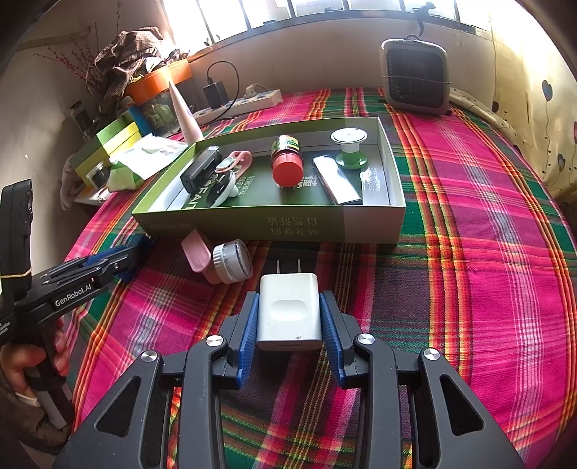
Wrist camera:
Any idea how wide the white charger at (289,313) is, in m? 0.030 m.
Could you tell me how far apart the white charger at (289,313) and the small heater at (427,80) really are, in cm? 37.4 cm.
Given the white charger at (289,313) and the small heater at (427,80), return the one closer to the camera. The white charger.
